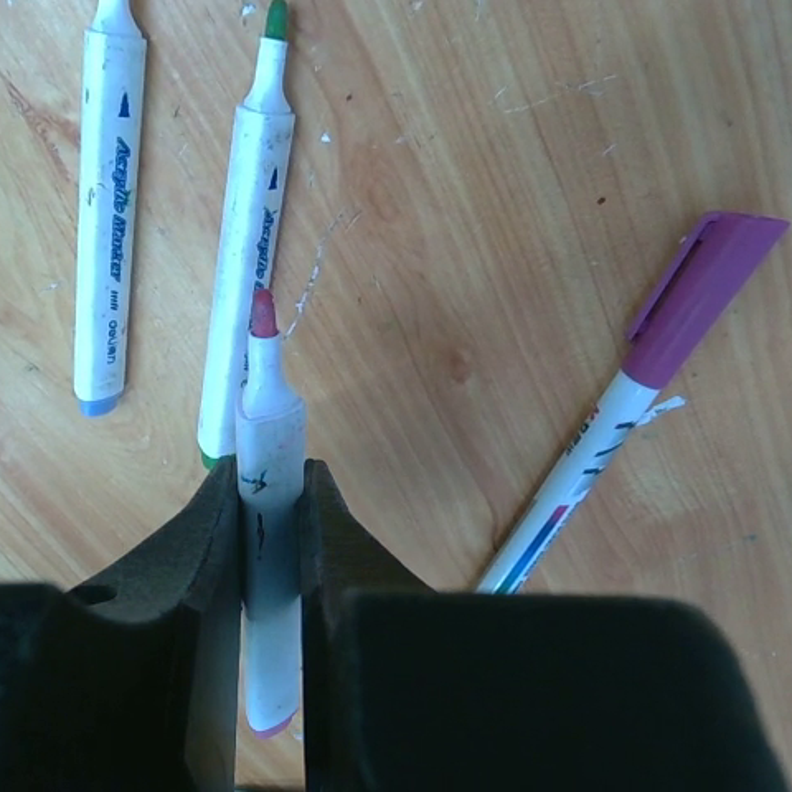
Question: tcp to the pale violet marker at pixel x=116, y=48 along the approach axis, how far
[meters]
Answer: ~0.054m.

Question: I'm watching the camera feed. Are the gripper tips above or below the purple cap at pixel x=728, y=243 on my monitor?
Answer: Below.

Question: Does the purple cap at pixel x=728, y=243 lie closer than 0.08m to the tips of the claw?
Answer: No.

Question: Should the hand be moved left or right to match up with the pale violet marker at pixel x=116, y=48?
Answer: Left.

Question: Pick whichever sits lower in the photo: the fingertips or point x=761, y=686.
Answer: Point x=761, y=686.

